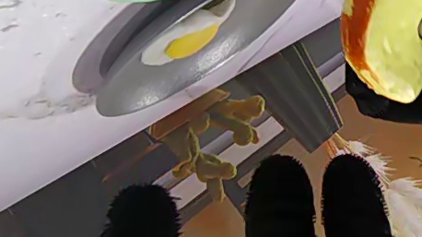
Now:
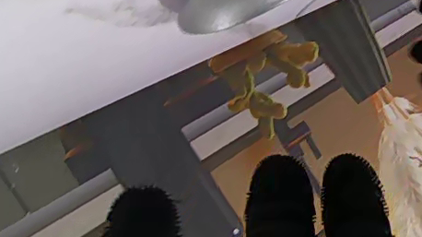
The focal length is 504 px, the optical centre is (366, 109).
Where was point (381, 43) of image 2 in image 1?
[329, 89]
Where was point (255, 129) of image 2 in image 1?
[204, 193]
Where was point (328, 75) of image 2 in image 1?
[277, 127]
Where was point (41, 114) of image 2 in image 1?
out of view
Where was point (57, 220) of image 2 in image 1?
out of view
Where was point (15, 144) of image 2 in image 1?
out of view
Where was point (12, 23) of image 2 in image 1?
out of view
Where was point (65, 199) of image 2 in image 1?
out of view
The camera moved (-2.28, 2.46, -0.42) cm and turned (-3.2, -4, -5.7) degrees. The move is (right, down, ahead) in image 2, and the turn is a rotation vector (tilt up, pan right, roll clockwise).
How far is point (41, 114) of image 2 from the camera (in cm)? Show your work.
Match in image 1: out of view, so can't triangulate
Depth ≈ 43.0 cm
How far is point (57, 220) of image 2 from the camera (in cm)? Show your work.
Match in image 1: out of view, so can't triangulate
Depth ≈ 49.4 cm
